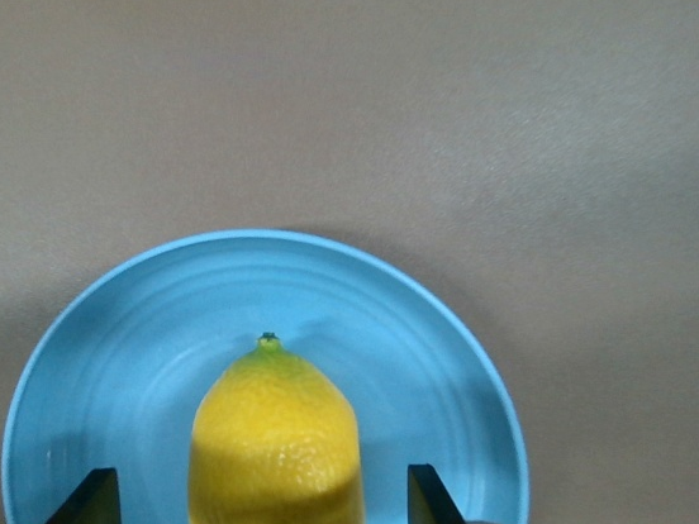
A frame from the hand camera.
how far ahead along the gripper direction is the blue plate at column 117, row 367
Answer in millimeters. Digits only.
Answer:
35
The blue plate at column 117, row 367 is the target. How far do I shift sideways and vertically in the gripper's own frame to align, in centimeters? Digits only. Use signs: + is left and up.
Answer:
6.1, 2.7
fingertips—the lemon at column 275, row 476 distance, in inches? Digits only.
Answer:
0.9
